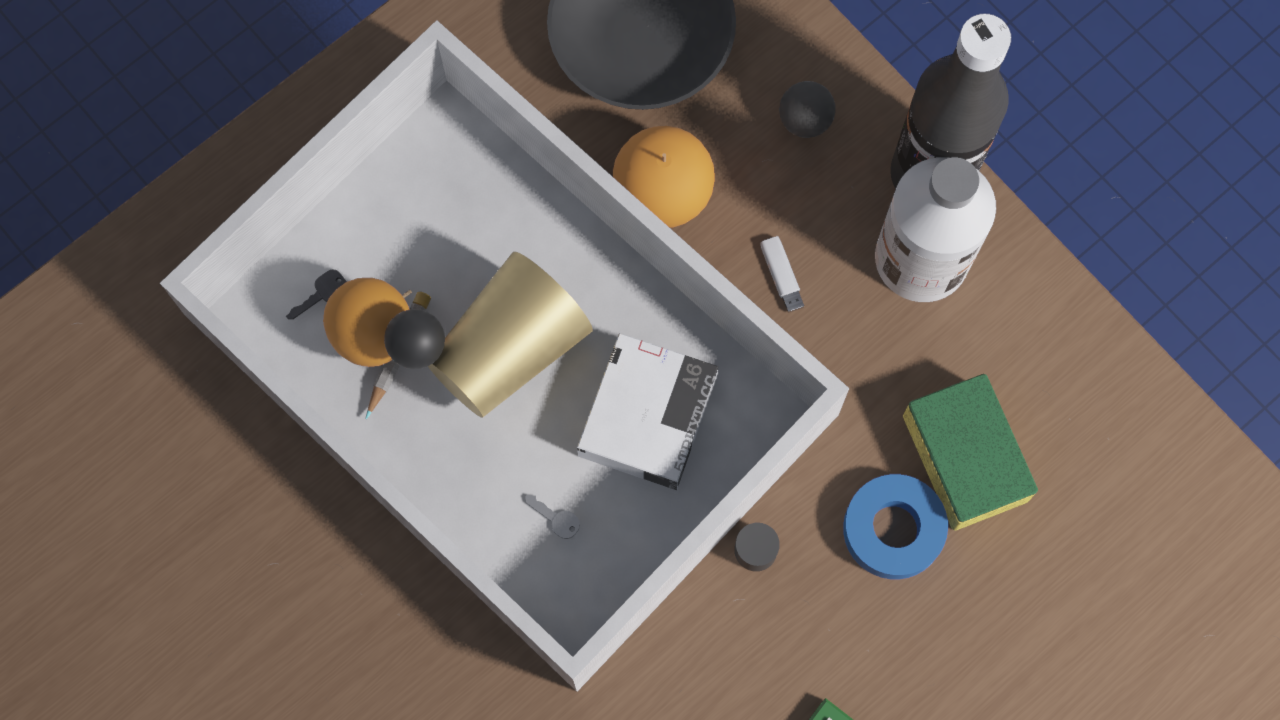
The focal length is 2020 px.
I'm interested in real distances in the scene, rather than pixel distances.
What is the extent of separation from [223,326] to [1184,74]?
4.276ft

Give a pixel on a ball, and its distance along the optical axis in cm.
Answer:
(414, 339), 131.3 cm

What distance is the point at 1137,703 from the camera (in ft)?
4.402

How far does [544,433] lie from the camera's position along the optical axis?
1387 mm

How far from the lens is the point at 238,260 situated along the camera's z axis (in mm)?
1390

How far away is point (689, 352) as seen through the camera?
1.402 meters

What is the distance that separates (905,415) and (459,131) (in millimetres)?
375

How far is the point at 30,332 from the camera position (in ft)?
4.623

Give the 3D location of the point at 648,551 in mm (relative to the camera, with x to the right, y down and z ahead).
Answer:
(6, 129, 1366)

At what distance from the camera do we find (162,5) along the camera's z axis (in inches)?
89.37

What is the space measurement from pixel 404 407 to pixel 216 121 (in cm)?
94.3

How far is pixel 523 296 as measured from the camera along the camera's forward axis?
1.336m

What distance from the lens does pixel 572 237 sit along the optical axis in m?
1.424

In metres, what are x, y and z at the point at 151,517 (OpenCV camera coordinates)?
(-0.332, 0.107, 1.375)

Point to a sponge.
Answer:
[969, 451]

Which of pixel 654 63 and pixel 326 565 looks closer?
pixel 326 565

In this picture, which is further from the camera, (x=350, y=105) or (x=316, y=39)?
(x=316, y=39)

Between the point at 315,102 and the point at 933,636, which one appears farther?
the point at 315,102

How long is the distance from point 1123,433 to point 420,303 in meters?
0.493
